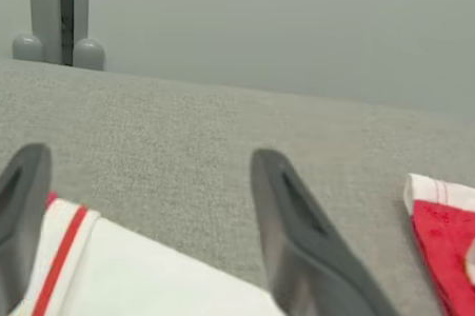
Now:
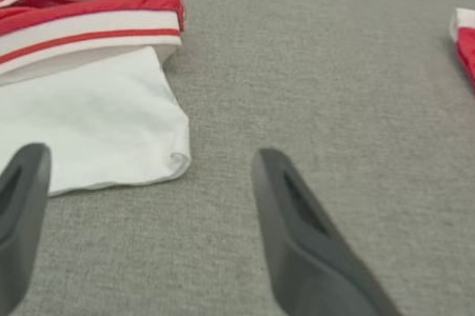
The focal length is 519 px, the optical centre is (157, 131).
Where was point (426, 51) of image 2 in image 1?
[378, 221]
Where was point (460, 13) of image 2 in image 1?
[415, 180]
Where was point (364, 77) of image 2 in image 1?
hidden
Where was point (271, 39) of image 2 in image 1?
[208, 201]
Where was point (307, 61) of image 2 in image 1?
[247, 237]
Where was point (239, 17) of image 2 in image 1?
[175, 164]
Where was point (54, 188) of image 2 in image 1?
out of view
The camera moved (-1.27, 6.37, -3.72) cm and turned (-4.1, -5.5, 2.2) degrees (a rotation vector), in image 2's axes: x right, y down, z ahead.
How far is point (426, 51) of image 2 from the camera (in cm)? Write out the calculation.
In image 1: (378, 221)
Lens distortion: small
With the camera's turn undone = (378, 221) rotated by (4.1, 5.5, -2.2) degrees = (440, 177)
Shift in y = 177 - 51 = 126 px
Pixels from centre = 177 - 131 = 46 px
Depth = (focal length * move down - pixels from centre * move ahead) / shift = (519 * 6.37 - 46 * (-3.72)) / 126 = (3306.03 - (-171.12)) / 126 = 3477.15 / 126 = 27.6 cm
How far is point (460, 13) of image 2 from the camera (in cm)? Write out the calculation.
In image 1: (415, 180)
Lens distortion: small
With the camera's turn undone = (415, 180) rotated by (4.1, 5.5, -2.2) degrees = (480, 133)
Shift in y = 133 - 13 = 120 px
Pixels from centre = 133 - 131 = 2 px
Depth = (focal length * move down - pixels from centre * move ahead) / shift = (519 * 6.37 - 2 * (-3.72)) / 120 = (3306.03 - (-7.44)) / 120 = 3313.47 / 120 = 27.6 cm
